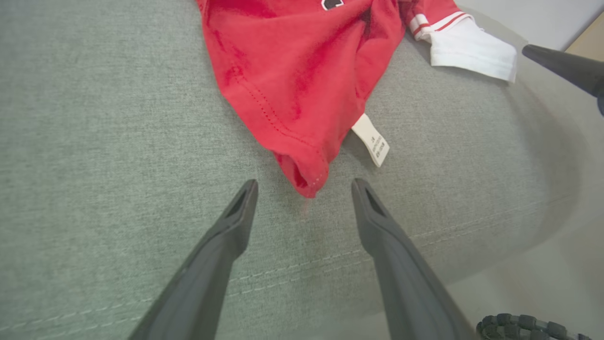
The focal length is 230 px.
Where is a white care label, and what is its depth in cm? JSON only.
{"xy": [373, 139], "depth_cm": 16.1}
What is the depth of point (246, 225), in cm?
8.8
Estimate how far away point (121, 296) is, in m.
0.103
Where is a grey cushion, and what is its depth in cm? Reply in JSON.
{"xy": [95, 165], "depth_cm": 11.1}
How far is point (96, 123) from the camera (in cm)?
12.1
